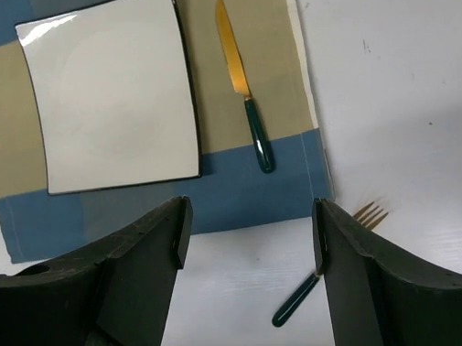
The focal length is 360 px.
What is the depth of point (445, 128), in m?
0.349
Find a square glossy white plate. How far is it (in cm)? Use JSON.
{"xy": [106, 62], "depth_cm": 42.4}
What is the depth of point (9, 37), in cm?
46.1
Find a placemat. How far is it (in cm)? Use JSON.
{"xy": [43, 226], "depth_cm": 48.5}
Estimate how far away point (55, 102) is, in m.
0.453
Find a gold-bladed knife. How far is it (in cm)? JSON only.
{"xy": [263, 148], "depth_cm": 38.7}
